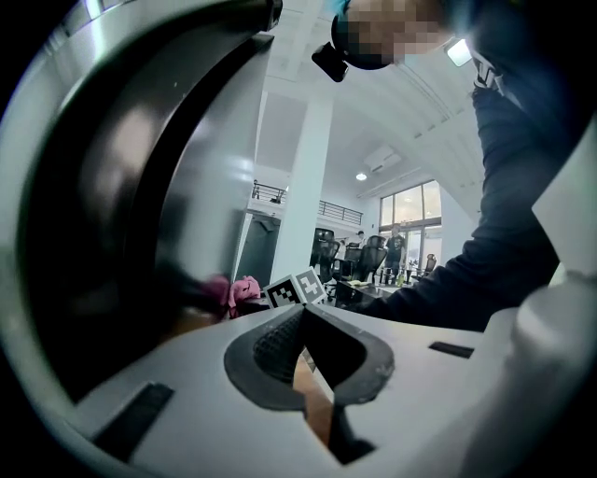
Question: Where along the depth axis is the surface at (366, 161), counting from the camera, in m? Format: JSON
Answer: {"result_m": 4.96}

Question: Compared with the surface at (275, 207), is the surface at (297, 300) closer to the camera? Format: JSON
Answer: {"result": true}

Question: Quick one: depth of the surface at (321, 172), in m? Format: JSON
Answer: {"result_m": 0.94}

Question: Find the distance between the surface at (336, 225) and the camera. In m, please. Format: JSON
Answer: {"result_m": 7.02}

Question: How far is the surface at (275, 207) located from the surface at (336, 225), in m? Format: JSON
Answer: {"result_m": 3.12}

Question: What's the depth to the surface at (308, 198), in m? Format: JSON
Answer: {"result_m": 0.90}

Question: Does the surface at (350, 161) fall at a range of less than 3 metres from the camera? Format: JSON
Answer: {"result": false}

Question: How far is the surface at (366, 161) from the surface at (297, 300), in m? Format: JSON
Answer: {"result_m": 6.22}

